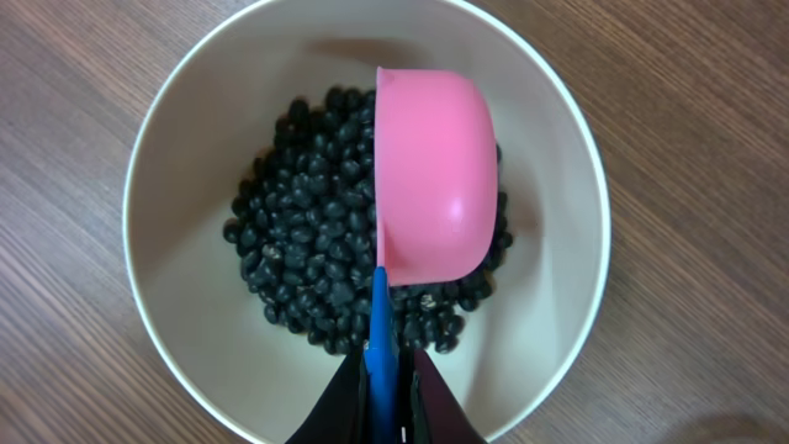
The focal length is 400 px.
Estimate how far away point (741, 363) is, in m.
0.216
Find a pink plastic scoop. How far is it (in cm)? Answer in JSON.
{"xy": [434, 185], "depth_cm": 10.4}
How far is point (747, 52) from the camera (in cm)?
20.4
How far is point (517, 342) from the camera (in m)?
0.158
